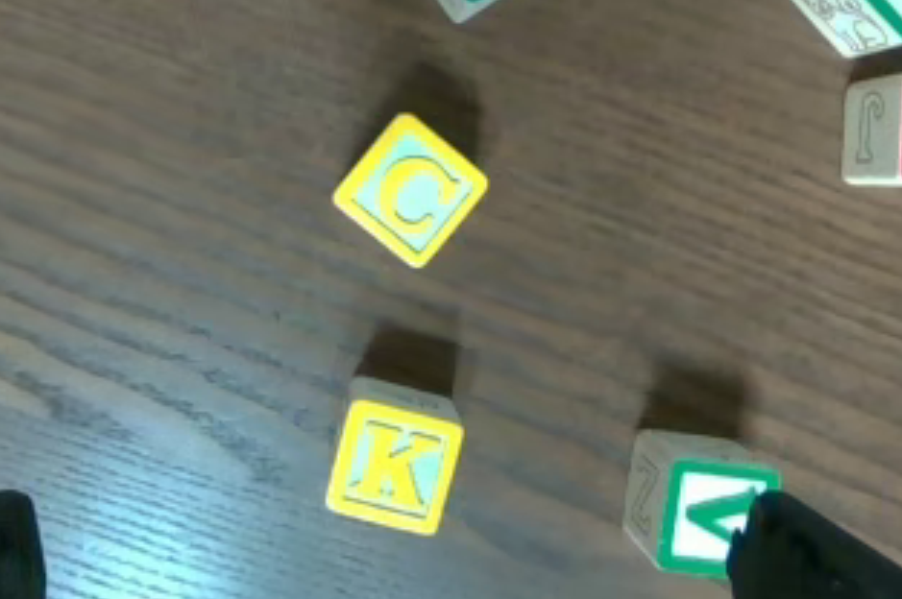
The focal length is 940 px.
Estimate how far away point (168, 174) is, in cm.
26.8
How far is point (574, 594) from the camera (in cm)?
27.5
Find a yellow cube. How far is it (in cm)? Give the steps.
Location: (410, 191)
Endpoints: (375, 234), (448, 145)
Apparent size = √((448 - 375)² + (234 - 145)²) = 115 px
Actual size ≈ 2.9 cm
Depth = focal length × actual size / apparent size = 940 × 2.9 / 115 = 23.7 cm
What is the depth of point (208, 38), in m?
0.267
